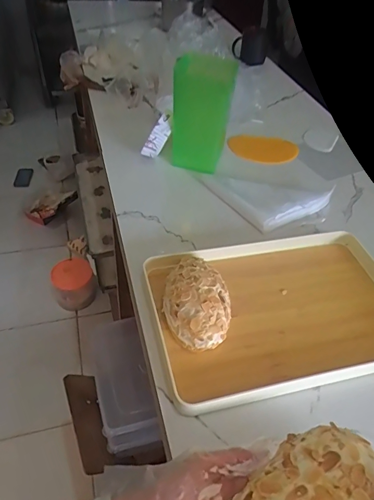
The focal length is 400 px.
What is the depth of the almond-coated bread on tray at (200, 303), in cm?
52.8
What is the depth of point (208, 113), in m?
0.694
